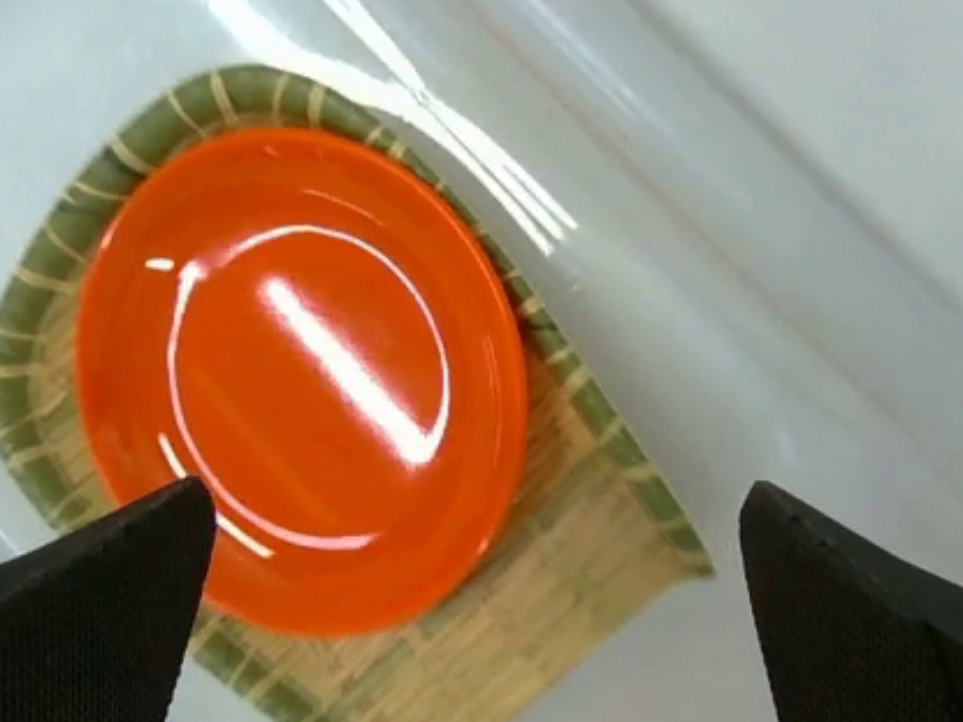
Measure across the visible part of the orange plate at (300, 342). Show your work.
Physical size ≈ 14.6 cm
Edges: (135, 195), (475, 560)
Size in pixels = √((475 - 135)² + (560 - 195)²) = 499 px
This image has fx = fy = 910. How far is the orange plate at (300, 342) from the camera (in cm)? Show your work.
Depth = focal length · physical size / size in pixels = 910 · 14.6 / 499 = 26.6 cm
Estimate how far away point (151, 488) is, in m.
0.29
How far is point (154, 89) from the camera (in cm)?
29.6
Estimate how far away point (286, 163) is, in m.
0.26
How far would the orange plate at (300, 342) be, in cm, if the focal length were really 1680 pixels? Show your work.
Depth = focal length · physical size / size in pixels = 1680 · 14.6 / 499 = 49.2 cm
